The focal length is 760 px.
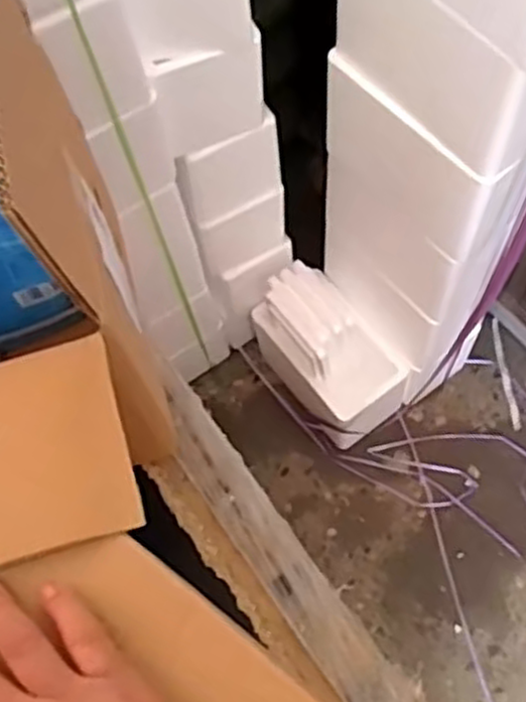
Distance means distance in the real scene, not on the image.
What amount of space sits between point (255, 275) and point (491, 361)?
1.735 feet

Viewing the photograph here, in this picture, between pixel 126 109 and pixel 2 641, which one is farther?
pixel 126 109

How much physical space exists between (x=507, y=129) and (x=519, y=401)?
798 mm

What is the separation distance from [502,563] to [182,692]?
1133mm

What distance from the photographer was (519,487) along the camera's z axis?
1.416 meters

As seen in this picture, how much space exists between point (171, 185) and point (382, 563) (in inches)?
31.05

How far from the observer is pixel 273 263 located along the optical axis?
133.9 centimetres

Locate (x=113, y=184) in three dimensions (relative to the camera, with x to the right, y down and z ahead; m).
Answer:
(-0.182, -0.205, 0.956)

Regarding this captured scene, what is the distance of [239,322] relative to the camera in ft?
4.923

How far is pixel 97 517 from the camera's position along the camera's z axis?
40.1 cm

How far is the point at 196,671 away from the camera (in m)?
0.366

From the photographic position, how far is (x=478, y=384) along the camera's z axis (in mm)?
1505

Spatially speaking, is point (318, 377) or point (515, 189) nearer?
point (515, 189)

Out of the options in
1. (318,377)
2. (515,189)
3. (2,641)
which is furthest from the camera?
(318,377)

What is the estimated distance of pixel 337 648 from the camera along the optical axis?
700 mm

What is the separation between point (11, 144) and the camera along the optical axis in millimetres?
374

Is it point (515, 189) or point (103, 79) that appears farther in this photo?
point (515, 189)

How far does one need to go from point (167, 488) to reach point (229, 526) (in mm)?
131

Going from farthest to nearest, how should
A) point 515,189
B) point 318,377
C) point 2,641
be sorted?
point 318,377 > point 515,189 > point 2,641

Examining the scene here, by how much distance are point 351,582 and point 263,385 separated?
0.423 meters

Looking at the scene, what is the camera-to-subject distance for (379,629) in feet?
4.426

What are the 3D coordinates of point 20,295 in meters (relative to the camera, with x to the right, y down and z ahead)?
(-0.195, -0.045, 0.638)

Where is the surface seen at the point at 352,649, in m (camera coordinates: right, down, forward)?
(0.084, 0.276, 0.696)
